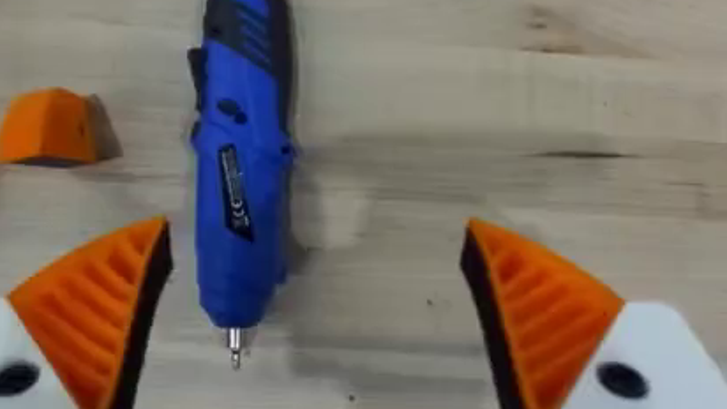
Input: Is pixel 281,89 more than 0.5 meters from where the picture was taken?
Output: No.
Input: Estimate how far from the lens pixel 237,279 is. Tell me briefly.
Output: Roughly 0.331 meters from the viewpoint.
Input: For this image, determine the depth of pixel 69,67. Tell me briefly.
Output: Approximately 0.358 meters.
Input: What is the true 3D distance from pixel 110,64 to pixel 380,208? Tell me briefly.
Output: About 0.178 meters, straight-line.
